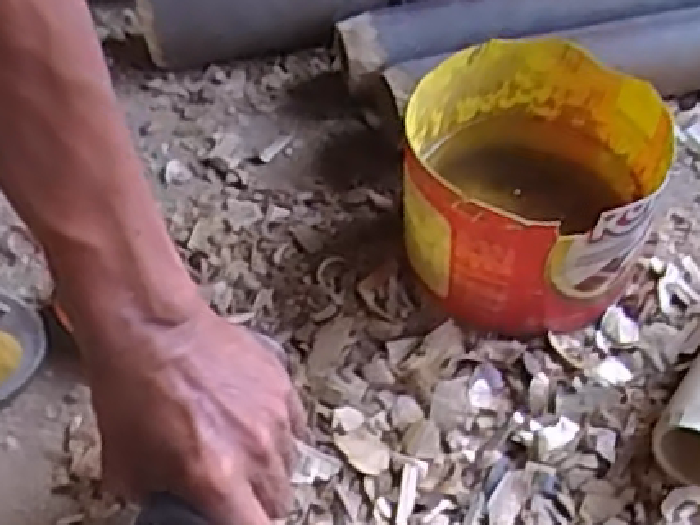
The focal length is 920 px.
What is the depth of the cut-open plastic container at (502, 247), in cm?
54.8
